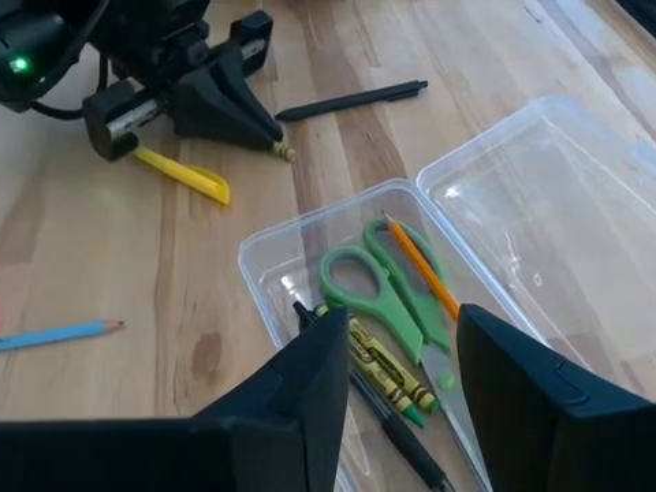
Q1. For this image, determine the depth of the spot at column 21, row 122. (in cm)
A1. About 39.8 cm.

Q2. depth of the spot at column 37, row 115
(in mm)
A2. The spot at column 37, row 115 sits about 403 mm away.

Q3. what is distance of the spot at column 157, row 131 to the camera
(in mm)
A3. About 387 mm from the camera.

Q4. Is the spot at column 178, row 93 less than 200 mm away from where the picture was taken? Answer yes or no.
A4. no

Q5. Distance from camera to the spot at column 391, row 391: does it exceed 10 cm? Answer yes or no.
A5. yes

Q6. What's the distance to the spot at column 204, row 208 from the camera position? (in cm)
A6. Somewhere near 33.6 cm.

